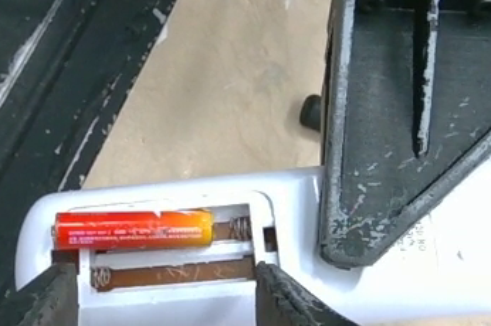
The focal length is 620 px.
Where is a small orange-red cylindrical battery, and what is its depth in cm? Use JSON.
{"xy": [107, 231], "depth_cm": 15.9}
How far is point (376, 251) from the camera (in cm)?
15.2
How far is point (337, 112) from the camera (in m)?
0.163
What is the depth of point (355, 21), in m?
0.173
